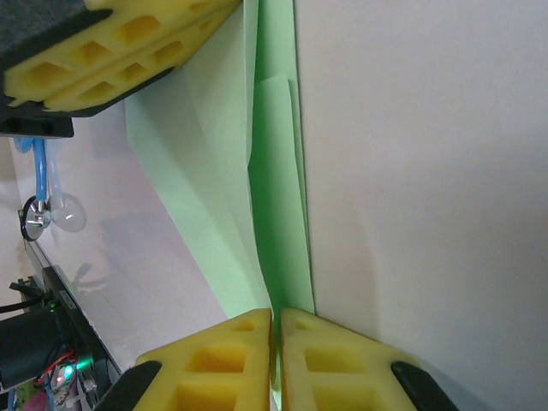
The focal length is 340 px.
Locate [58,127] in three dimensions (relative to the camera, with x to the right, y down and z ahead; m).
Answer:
(-0.081, -0.030, 0.126)

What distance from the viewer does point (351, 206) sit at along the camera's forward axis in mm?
73

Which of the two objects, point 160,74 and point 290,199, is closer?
point 290,199

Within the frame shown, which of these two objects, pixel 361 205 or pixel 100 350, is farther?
pixel 100 350

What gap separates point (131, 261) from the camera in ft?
0.614

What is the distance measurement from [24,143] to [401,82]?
35.0 cm

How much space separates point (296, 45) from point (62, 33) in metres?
0.047

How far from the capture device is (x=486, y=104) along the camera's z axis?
51 mm

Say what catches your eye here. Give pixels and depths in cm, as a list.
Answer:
- paper (277, 171): 8.4 cm

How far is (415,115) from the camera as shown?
0.195 ft

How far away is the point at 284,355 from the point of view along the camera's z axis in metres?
0.068

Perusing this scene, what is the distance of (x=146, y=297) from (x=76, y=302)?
0.204m

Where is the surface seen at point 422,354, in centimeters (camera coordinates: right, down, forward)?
(3.0, 3.0, 6.7)

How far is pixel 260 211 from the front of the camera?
92mm

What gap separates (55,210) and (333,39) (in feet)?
1.116

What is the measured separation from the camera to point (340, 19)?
6.7cm

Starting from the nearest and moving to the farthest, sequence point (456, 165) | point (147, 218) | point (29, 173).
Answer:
point (456, 165)
point (147, 218)
point (29, 173)

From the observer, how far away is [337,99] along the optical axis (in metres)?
0.071
